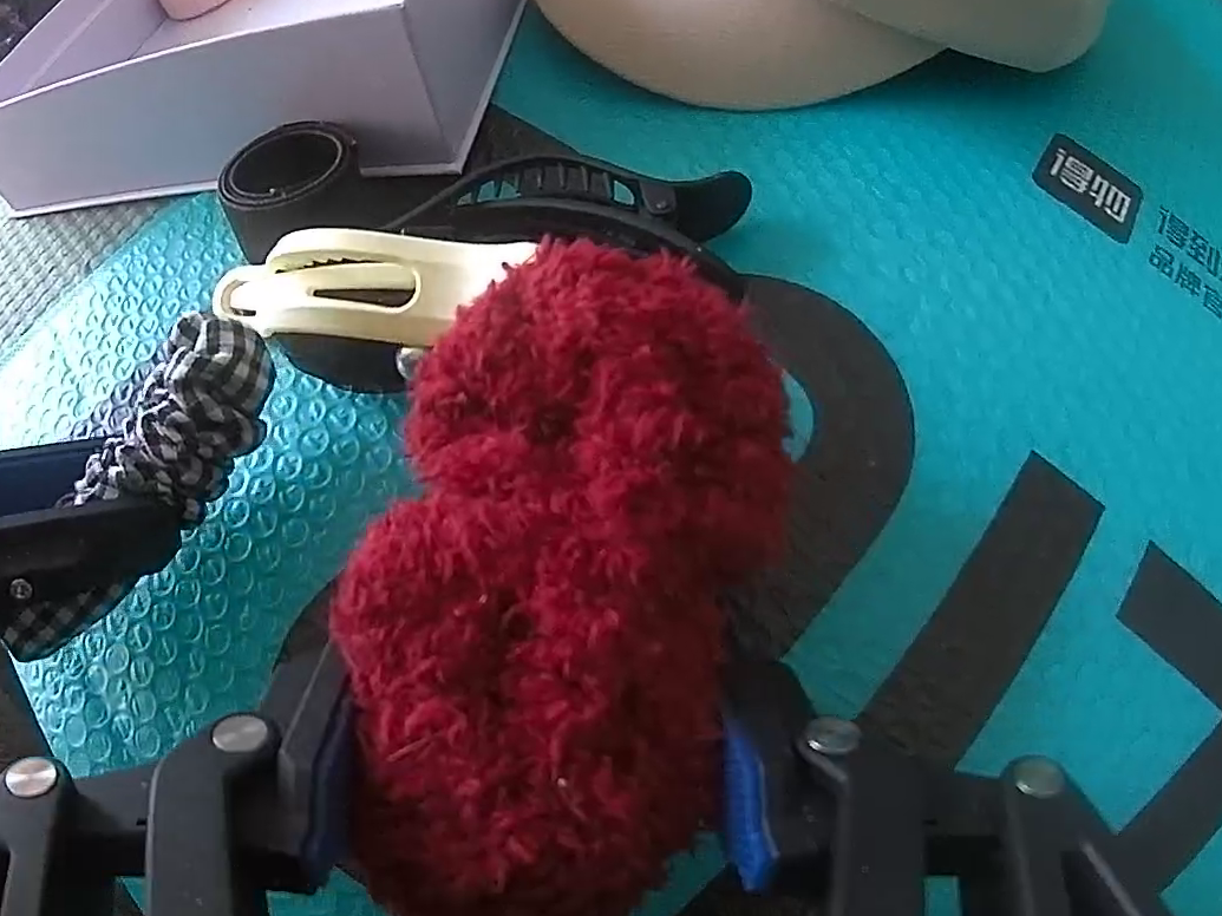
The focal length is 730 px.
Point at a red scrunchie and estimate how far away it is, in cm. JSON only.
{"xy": [559, 590], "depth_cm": 8.8}
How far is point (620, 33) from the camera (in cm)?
21.4
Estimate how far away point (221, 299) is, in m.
0.165
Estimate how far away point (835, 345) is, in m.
0.168
